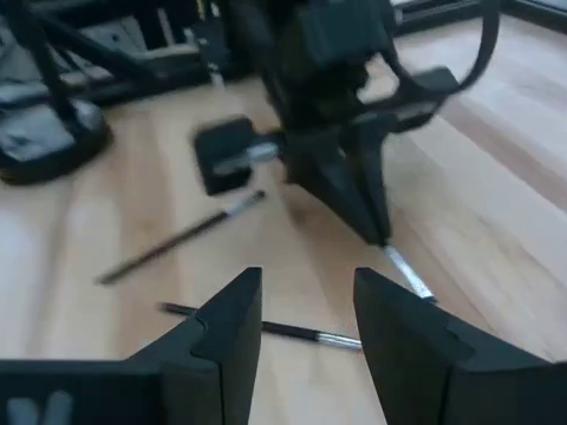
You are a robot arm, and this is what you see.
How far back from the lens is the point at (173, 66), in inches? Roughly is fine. Approx. 19 inches
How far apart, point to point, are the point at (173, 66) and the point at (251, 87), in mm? Approx. 114 millimetres
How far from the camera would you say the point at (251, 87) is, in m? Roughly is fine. Approx. 0.46 metres
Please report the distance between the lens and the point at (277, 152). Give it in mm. Approx. 248 millimetres
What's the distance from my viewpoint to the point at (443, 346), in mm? Approx. 63 millimetres
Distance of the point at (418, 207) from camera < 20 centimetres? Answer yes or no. No
